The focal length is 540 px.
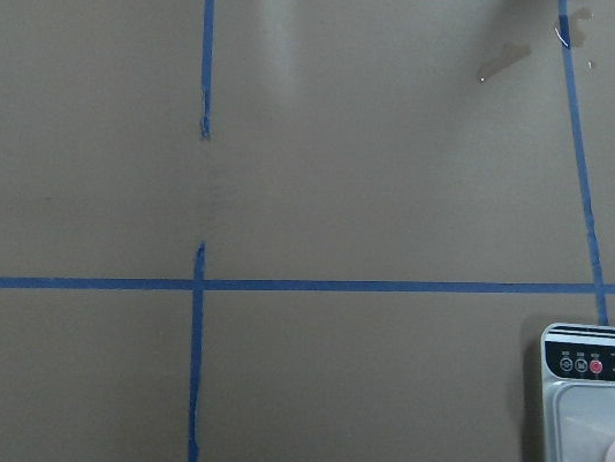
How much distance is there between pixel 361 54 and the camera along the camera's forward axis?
1.891 ft

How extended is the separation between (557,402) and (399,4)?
439mm

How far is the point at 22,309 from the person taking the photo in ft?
1.606

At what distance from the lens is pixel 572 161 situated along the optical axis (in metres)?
0.565

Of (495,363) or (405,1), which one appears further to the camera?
(405,1)

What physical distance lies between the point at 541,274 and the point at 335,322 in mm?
215

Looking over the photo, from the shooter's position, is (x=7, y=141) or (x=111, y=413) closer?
(x=111, y=413)

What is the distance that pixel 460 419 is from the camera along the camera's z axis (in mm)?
493

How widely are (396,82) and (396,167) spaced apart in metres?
0.096

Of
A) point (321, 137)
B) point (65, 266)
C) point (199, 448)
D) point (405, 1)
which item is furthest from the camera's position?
point (405, 1)

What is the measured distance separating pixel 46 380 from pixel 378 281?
315 millimetres

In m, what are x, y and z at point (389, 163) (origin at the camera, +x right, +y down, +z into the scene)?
(0.085, -0.070, 0.550)

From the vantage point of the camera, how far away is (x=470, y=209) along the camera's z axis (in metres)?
0.544

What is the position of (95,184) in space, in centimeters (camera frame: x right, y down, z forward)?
(-20.5, -4.4, 52.2)

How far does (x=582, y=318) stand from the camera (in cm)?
52.6

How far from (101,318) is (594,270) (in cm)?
48.5

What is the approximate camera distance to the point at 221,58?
0.564m

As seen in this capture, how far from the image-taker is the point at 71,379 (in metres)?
0.478

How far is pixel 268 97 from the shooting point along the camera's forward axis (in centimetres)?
55.7

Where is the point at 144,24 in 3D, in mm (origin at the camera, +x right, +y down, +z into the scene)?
(-169, -214, 566)

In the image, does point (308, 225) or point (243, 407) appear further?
point (308, 225)

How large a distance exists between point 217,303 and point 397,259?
0.180 meters

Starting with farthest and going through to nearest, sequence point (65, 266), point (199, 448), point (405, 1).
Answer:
point (405, 1) > point (65, 266) > point (199, 448)
